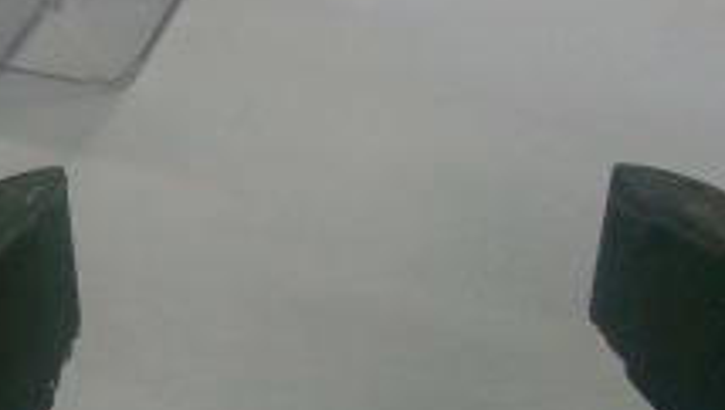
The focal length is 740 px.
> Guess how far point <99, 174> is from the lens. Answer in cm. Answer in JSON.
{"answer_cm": 18.4}
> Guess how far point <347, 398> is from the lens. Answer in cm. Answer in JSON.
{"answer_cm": 14.8}
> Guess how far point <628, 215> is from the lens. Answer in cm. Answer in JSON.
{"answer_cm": 9.3}
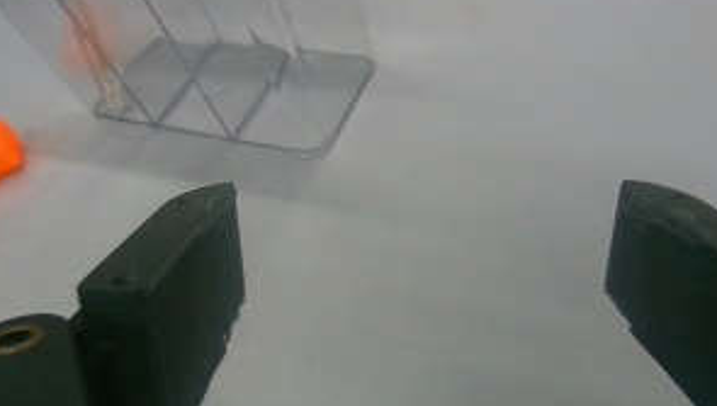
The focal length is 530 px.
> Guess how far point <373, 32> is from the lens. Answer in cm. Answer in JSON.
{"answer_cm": 24.9}
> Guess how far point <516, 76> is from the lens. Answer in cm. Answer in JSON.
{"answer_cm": 21.1}
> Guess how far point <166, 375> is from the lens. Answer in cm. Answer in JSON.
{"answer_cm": 7.1}
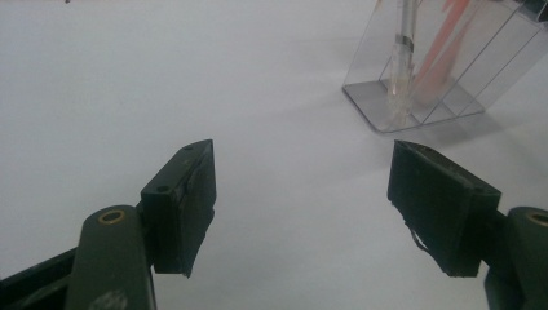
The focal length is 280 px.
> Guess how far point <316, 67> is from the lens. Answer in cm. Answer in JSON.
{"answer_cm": 25.5}
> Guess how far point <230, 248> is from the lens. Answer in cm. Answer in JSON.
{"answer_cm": 14.0}
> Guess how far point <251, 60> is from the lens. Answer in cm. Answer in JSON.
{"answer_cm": 24.6}
